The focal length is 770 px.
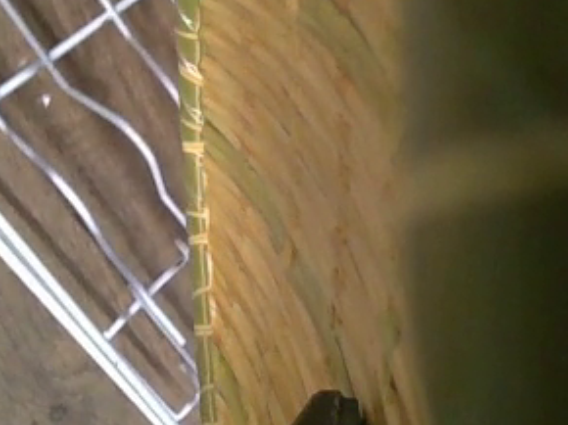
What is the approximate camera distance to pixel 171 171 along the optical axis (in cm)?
37.1

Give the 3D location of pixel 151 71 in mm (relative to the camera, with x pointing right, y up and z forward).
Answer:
(-59, 64, 354)

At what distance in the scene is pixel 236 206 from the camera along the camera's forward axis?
0.148 m

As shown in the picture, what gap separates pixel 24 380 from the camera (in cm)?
34.8

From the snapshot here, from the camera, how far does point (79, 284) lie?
13.92 inches

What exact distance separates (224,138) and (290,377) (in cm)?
5.2

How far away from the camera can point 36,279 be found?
1.114 ft

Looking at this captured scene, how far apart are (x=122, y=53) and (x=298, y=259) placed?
24.9 centimetres

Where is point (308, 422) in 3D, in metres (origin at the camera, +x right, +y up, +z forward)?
(0.003, -0.022, 0.082)

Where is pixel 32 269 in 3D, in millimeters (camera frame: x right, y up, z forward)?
(-103, -23, 338)

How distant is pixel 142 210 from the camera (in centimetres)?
36.7

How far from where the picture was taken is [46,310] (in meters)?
0.346

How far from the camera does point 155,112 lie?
0.360m

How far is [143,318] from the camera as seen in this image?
1.239 ft
